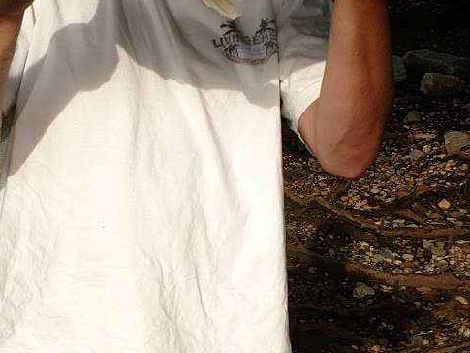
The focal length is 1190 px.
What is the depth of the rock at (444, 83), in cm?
820.3
